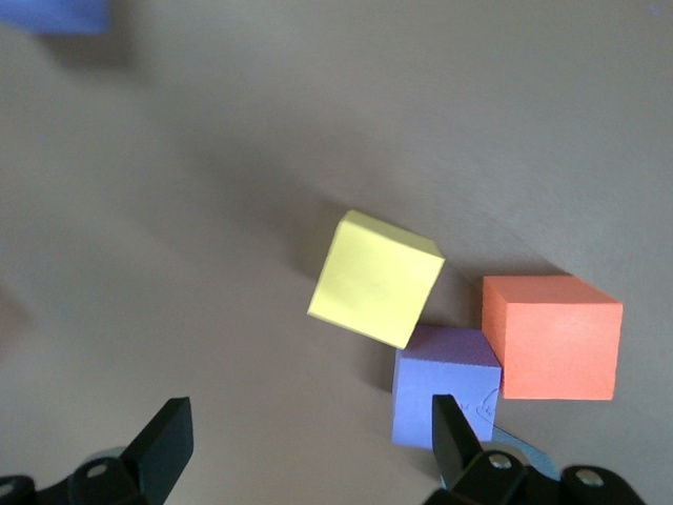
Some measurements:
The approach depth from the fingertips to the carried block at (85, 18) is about 13.1 cm.
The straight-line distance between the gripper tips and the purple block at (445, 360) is 11.0 cm.
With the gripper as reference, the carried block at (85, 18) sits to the left.
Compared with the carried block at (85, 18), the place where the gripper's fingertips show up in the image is lower.
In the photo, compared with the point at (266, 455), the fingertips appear higher.
